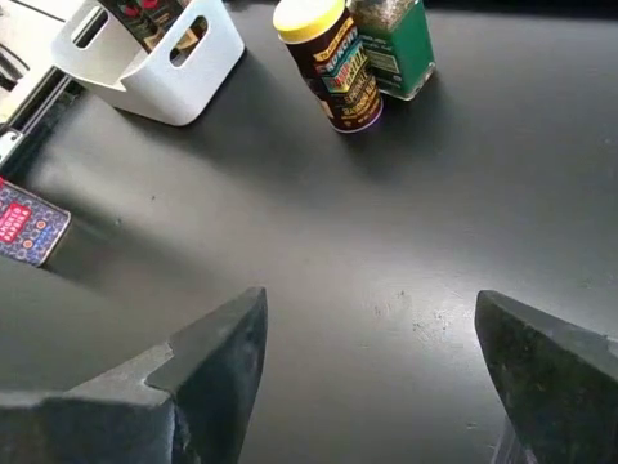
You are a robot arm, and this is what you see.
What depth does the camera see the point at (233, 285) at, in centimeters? Roughly 35.2 centimeters.
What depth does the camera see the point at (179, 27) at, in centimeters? Roughly 41.1 centimeters.
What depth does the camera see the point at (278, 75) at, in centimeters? Roughly 45.0 centimeters.
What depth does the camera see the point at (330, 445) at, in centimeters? Roughly 26.2 centimeters.
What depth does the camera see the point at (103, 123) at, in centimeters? Roughly 56.0 centimeters.
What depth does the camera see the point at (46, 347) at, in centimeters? Roughly 41.5 centimeters.
